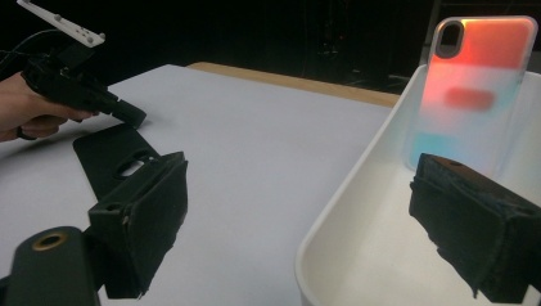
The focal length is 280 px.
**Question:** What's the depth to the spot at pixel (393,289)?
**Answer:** 18.8 cm

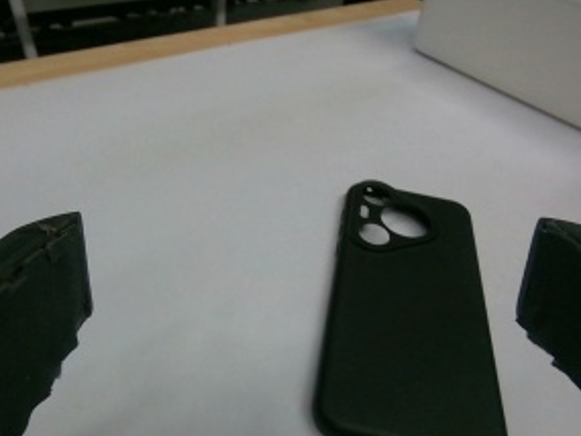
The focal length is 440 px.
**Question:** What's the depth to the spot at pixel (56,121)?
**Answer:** 31.6 cm

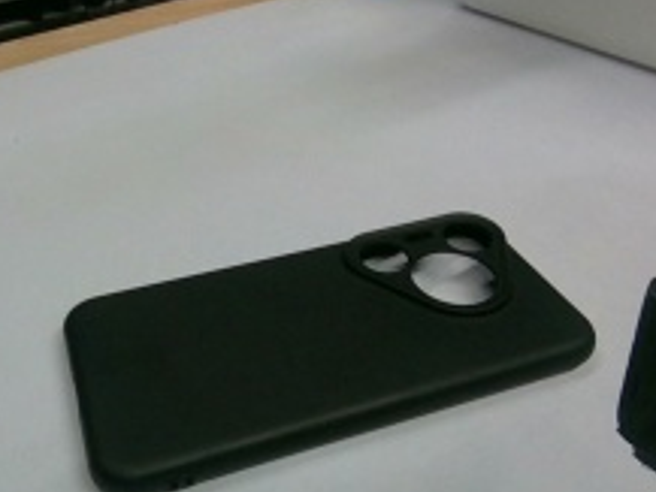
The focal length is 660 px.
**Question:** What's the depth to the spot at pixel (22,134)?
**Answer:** 31.7 cm

